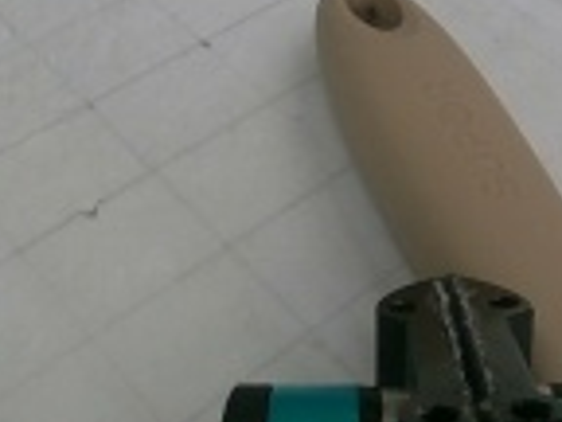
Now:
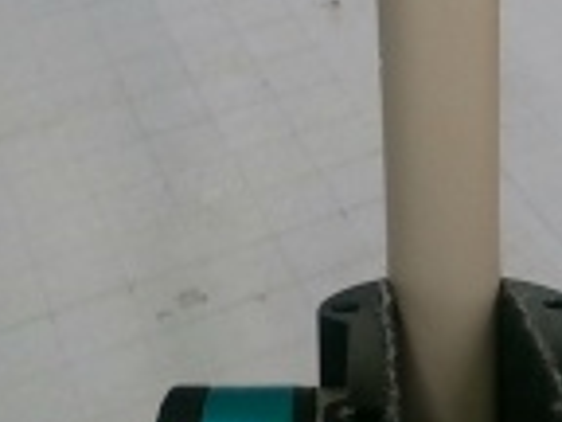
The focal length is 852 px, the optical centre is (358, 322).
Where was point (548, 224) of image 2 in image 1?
out of view
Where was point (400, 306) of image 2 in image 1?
on the gripper
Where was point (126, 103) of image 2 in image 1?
out of view
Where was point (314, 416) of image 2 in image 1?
on the gripper
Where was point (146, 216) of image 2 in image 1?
out of view
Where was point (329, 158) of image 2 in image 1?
out of view
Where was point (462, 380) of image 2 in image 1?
moved
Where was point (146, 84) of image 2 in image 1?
out of view
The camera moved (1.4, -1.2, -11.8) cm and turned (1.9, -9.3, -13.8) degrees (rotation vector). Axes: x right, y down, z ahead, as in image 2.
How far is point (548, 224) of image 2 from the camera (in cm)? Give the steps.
Same point in image 1: out of view, so can't triangulate
Estimated depth: about 27.1 cm
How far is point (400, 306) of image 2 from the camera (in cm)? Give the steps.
Same point in image 1: it moves with the camera, so can't triangulate
Estimated depth: about 10.0 cm
